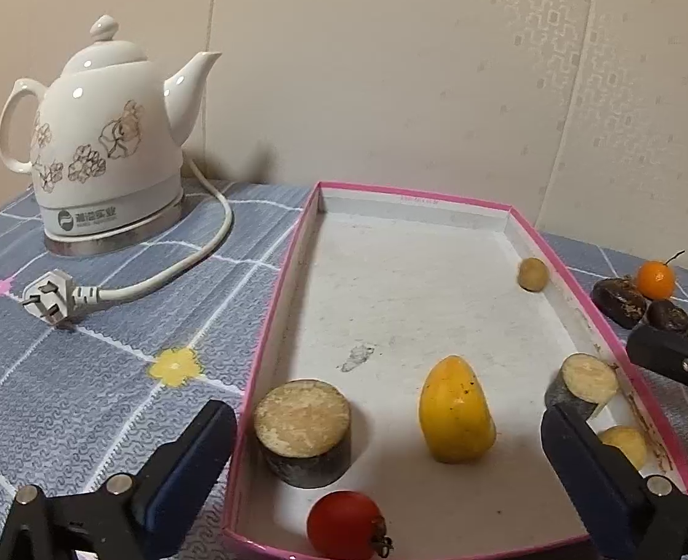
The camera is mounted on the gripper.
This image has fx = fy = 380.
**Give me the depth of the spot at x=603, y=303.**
240 mm.

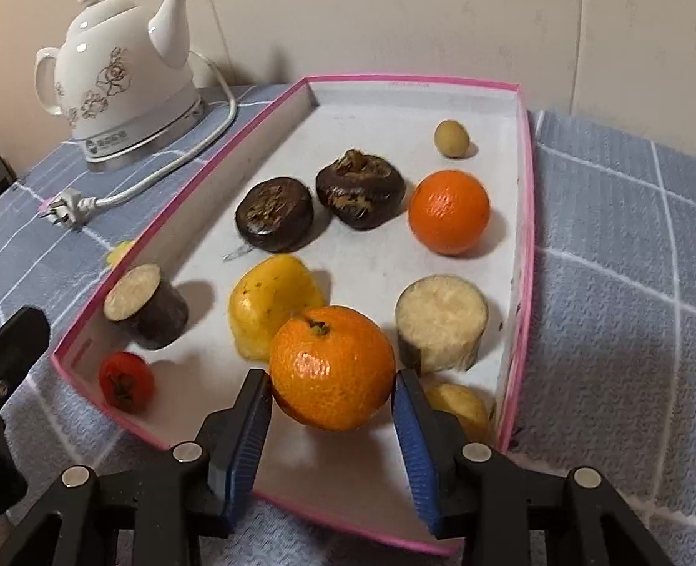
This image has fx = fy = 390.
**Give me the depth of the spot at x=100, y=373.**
135 mm.

